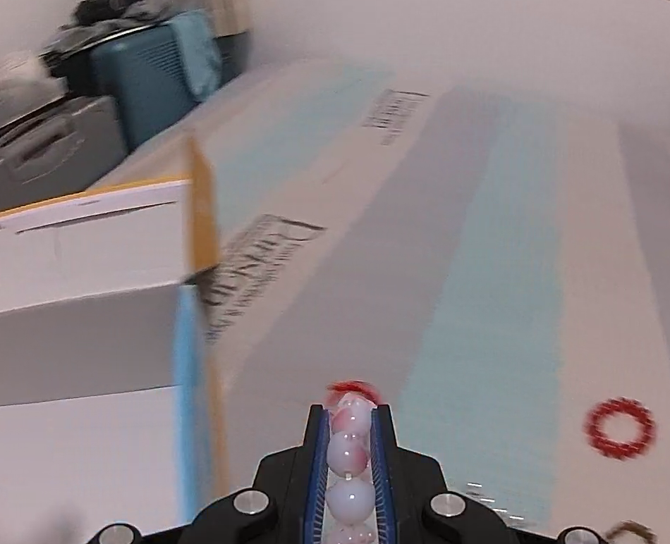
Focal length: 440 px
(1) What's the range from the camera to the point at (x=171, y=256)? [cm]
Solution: About 53.2 centimetres.
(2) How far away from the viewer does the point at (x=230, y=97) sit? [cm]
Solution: I'd say 100.6 centimetres.
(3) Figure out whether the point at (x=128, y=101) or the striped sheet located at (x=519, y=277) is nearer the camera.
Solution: The striped sheet located at (x=519, y=277) is the nearer one.
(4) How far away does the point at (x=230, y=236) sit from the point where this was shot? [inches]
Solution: Its depth is about 23.2 inches.
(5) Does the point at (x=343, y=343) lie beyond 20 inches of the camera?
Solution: No.
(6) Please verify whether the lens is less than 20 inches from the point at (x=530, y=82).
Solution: No.
